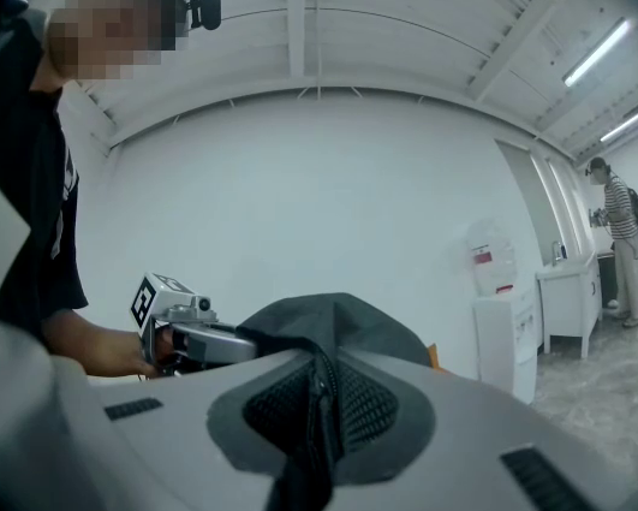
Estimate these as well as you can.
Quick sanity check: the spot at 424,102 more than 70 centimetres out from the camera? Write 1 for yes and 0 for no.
1
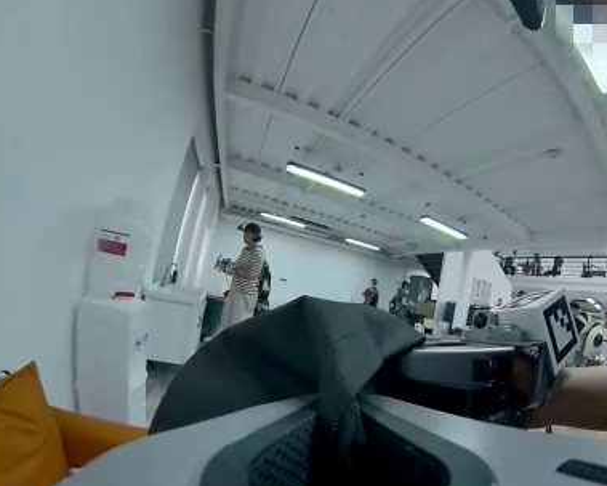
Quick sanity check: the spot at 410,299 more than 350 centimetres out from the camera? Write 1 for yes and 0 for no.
1
